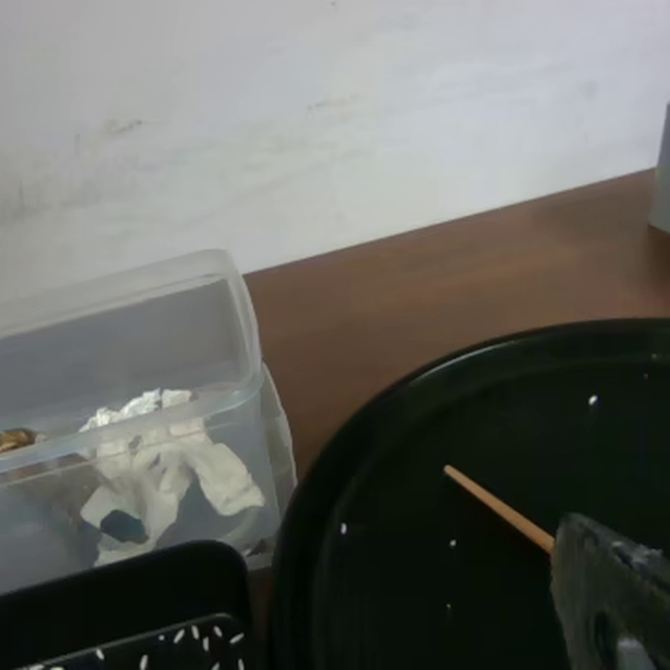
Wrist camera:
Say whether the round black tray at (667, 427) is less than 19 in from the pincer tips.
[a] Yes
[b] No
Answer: [a] Yes
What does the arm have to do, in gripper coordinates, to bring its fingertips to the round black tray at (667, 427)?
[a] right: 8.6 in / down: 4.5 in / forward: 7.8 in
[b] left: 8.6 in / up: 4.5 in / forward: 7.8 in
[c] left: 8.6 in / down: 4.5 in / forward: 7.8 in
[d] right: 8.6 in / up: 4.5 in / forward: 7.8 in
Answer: [a] right: 8.6 in / down: 4.5 in / forward: 7.8 in
